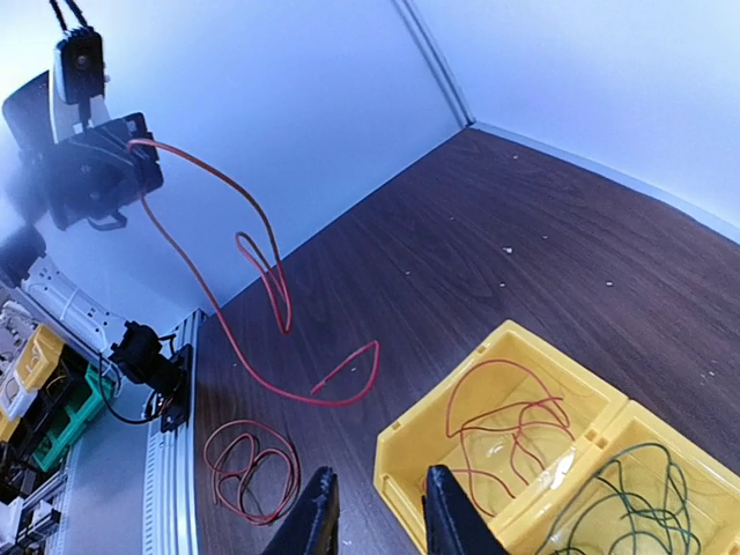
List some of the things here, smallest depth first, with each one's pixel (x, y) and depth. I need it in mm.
yellow plastic bin: [686, 496], 164 mm
green cable: [673, 517], 174 mm
yellow plastic bin: [505, 485], 277 mm
green plastic bin: [86, 401], 720 mm

